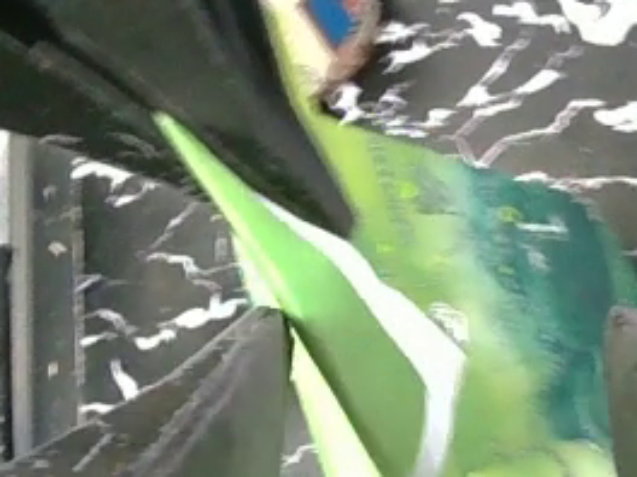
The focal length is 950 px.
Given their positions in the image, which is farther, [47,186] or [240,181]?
[47,186]

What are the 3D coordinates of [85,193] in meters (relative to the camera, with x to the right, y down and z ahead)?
(-0.121, -0.024, 0.522)

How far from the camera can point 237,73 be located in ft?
0.52

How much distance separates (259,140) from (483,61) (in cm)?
31.3

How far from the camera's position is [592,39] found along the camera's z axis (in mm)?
437

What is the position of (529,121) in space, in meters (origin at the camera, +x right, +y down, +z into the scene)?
(0.100, -0.056, 0.439)

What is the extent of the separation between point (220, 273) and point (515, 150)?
0.515 feet

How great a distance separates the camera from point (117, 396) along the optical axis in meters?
0.48

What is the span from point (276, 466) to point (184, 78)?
61 mm

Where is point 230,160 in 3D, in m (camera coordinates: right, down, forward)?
(-0.015, -0.014, 0.167)

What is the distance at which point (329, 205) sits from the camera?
0.598 feet

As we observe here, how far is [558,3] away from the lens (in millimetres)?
448

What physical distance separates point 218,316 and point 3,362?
11.9 centimetres

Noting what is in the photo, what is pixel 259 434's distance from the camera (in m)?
0.13

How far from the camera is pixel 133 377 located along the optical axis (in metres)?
0.48

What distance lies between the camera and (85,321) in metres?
0.50

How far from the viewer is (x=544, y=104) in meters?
0.44

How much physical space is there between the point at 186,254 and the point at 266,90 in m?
0.32

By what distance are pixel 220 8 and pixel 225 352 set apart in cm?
6.8
